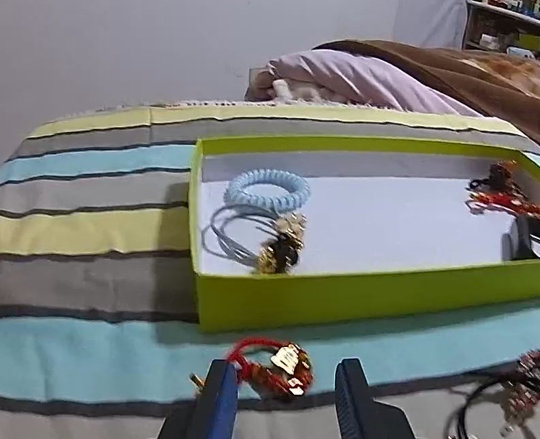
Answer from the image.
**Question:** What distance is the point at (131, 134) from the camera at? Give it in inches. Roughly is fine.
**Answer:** 15 in

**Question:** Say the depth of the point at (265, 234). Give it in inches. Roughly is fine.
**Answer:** 10 in

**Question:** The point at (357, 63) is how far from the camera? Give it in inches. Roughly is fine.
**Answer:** 27 in

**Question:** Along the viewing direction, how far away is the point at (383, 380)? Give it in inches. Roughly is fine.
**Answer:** 7 in

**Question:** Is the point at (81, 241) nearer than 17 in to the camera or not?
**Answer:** yes

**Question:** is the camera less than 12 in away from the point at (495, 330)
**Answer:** yes

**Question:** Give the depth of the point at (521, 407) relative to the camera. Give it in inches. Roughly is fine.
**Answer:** 6 in

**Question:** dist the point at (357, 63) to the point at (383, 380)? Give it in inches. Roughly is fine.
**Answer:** 25 in

